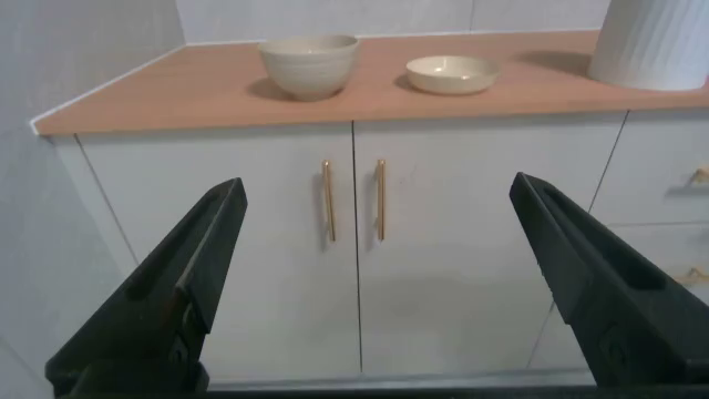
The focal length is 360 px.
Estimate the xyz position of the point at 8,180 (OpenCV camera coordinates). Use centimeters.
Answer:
(-44.0, -3.2, 45.1)

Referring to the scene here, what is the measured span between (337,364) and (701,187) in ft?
2.61

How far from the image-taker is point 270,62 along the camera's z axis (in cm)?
47.0

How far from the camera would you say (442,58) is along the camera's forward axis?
0.59m

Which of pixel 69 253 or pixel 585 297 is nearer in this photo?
pixel 585 297

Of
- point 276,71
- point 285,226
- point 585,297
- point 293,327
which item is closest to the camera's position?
point 585,297

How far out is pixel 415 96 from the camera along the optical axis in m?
0.52

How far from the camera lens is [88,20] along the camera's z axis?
1.909ft

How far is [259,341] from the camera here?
806 millimetres

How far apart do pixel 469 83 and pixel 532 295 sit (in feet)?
1.52

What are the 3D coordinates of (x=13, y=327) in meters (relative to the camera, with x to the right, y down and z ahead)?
(-0.434, 0.156, 0.452)

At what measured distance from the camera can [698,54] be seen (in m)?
0.48

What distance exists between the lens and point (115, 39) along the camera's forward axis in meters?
0.64

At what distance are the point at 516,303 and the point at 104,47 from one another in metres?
0.91

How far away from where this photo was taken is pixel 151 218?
59.6 cm

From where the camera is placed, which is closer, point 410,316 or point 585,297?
point 585,297

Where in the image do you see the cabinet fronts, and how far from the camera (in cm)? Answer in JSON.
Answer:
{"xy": [277, 277], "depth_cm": 68.3}

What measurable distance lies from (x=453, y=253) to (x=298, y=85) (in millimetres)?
395
